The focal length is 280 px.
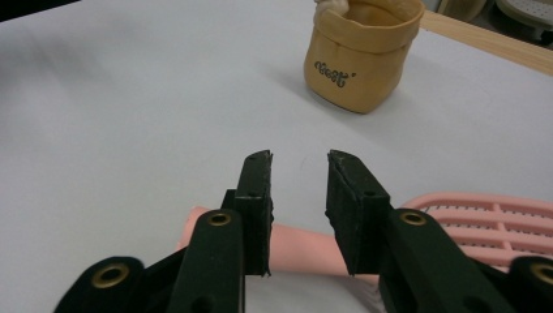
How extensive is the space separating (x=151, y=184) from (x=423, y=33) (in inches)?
13.07

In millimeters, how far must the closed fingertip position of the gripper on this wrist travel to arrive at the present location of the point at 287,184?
89

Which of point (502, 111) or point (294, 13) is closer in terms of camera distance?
point (502, 111)

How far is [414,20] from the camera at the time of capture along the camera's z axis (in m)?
0.186

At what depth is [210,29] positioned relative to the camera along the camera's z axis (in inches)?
13.91

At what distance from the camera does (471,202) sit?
0.147 m

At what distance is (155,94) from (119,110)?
0.036m

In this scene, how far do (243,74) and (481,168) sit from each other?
0.220 m

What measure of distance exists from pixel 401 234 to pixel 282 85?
227 millimetres

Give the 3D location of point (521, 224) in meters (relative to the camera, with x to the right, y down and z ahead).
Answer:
(0.121, 0.034, 0.139)

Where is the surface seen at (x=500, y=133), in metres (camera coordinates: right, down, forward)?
(0.178, -0.018, 0.223)

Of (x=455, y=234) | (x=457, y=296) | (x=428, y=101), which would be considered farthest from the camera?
(x=428, y=101)

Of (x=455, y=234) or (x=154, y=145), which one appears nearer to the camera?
(x=455, y=234)

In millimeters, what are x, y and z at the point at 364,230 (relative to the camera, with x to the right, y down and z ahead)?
(23, 20, 75)

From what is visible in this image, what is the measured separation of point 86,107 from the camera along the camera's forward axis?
10.37 inches

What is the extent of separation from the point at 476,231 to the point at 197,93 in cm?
23.9

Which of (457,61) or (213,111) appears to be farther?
(457,61)

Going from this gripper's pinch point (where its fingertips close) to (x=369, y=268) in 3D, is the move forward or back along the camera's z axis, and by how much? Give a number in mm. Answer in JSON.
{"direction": "back", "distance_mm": 34}

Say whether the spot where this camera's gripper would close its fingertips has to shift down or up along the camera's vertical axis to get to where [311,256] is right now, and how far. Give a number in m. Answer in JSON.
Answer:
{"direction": "down", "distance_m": 0.044}

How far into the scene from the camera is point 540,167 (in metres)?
0.201

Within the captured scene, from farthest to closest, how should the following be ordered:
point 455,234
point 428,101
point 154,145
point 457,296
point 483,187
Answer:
point 428,101 → point 154,145 → point 483,187 → point 455,234 → point 457,296

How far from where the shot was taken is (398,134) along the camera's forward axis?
0.743 ft

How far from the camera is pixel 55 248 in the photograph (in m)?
0.176

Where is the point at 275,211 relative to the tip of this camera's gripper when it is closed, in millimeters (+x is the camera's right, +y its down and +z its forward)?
(-9, 30, 74)

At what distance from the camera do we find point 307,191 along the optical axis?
0.196m

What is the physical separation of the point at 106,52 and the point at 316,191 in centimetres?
29.6

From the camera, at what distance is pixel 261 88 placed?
272 mm
